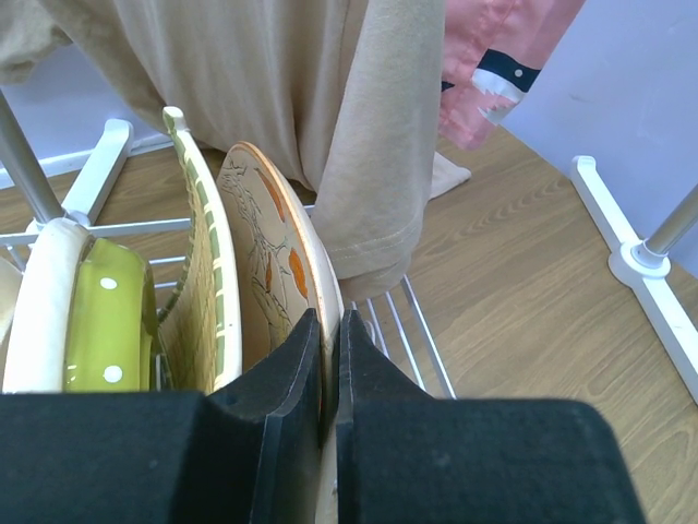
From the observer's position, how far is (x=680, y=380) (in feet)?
1.398

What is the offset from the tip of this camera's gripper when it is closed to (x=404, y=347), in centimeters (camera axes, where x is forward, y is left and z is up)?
(26.2, -5.6, -5.8)

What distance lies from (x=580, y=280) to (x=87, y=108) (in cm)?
61.0

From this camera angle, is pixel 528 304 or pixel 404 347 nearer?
pixel 404 347

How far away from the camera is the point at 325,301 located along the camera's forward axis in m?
0.135

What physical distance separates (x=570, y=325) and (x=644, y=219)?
0.868ft

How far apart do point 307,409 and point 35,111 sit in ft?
1.809

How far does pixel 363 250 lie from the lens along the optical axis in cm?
23.4

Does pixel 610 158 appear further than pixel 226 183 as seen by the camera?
Yes

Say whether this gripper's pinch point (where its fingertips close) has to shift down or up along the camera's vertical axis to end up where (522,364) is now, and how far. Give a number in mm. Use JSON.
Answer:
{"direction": "down", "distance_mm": 76}

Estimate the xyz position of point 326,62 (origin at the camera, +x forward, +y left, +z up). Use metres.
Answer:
(0.233, 0.014, 0.112)

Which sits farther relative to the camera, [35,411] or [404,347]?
[404,347]

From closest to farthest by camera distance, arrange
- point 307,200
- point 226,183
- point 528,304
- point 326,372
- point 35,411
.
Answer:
point 35,411
point 326,372
point 226,183
point 528,304
point 307,200

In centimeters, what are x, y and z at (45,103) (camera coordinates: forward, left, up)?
(46.9, 34.1, 18.2)

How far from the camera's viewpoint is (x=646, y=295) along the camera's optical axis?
0.473m

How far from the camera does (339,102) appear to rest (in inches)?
9.82

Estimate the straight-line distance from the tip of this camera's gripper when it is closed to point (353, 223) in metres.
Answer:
0.087

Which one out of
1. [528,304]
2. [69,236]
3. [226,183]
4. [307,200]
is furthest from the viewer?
[307,200]

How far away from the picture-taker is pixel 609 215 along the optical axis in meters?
0.541

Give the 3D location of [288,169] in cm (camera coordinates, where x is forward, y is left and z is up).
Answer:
(41.9, 6.2, 9.6)

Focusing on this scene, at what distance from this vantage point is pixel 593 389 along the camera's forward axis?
1.341 feet

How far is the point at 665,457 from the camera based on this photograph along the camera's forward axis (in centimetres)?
37.6

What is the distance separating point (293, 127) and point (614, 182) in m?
0.513

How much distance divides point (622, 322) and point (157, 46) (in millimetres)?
527

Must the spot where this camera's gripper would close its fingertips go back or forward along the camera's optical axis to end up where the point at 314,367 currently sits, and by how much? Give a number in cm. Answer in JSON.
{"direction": "back", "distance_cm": 4.4}

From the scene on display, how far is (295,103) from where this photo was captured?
29.1 centimetres

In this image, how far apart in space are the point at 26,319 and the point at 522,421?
0.183m
